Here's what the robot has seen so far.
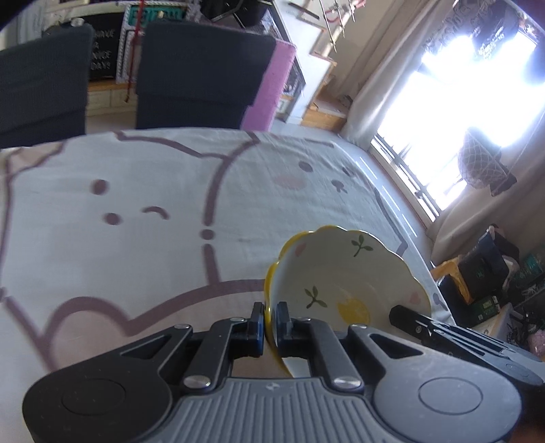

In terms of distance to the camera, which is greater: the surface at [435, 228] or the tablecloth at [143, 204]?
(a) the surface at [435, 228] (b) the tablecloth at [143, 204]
(a) the surface at [435, 228]
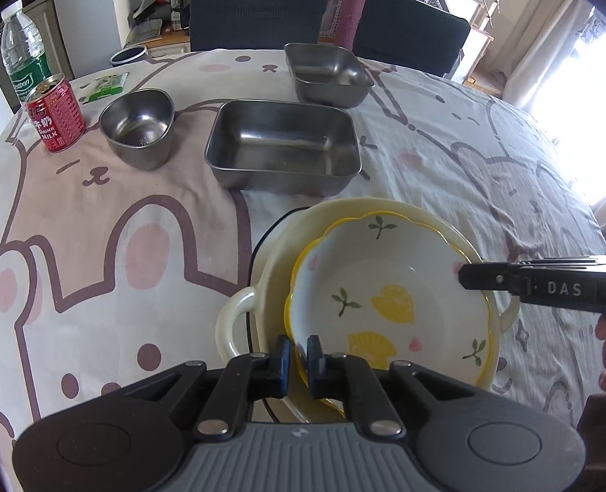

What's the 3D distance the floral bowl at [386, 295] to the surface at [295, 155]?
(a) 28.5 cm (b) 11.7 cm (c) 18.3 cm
(c) 18.3 cm
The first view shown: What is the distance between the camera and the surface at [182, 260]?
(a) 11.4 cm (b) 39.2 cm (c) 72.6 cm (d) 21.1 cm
(d) 21.1 cm
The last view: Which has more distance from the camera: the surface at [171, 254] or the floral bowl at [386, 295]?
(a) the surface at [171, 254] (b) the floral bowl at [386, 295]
(a) the surface at [171, 254]
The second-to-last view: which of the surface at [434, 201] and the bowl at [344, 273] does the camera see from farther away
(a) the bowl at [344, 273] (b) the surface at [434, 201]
(b) the surface at [434, 201]
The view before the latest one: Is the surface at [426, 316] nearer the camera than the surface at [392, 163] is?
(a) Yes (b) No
(a) Yes
